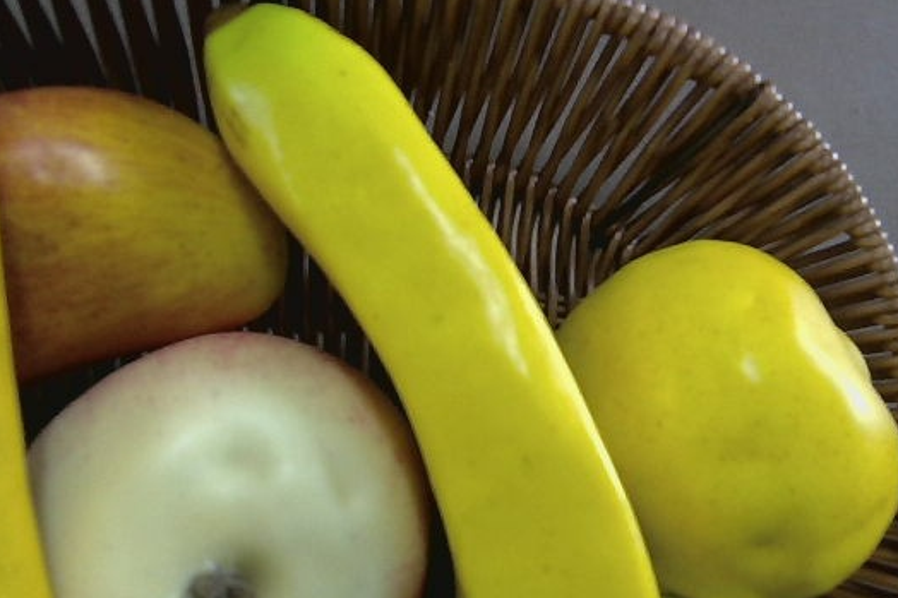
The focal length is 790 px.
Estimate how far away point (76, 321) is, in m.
0.140
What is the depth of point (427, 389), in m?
0.132
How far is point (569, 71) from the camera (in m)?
0.180
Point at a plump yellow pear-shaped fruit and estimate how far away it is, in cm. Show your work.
Pixel: (748, 430)
Edge pixels: (670, 246), (817, 593)
Apparent size = √((817 - 670)² + (593 - 246)²) = 377 px
True size ≈ 7.3 cm
Distance from the camera = focal length · true size / apparent size = 790 · 7.3 / 377 = 15.3 cm
